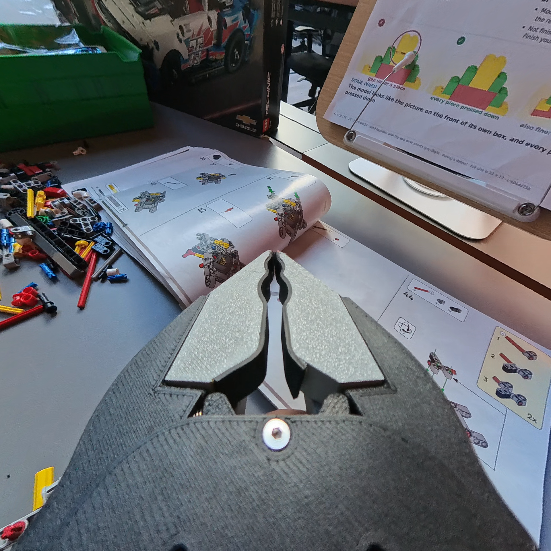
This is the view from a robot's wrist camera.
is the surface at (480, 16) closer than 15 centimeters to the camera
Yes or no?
no
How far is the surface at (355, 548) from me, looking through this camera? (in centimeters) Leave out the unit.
4
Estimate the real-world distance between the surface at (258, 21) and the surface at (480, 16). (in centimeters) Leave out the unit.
26
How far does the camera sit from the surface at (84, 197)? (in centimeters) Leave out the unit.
27
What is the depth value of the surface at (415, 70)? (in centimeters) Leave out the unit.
25
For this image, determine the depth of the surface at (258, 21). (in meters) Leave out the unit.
0.31
